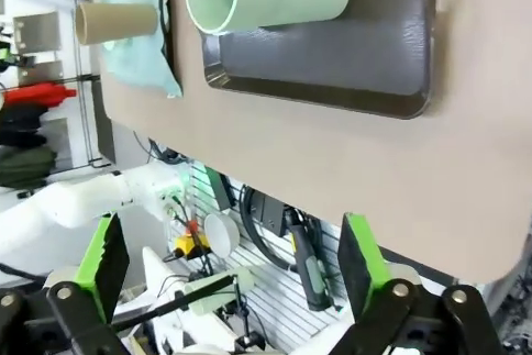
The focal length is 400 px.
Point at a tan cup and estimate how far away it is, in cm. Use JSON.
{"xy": [100, 21], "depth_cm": 71.4}
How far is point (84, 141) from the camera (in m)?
4.01
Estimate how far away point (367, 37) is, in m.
0.40
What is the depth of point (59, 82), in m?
3.73
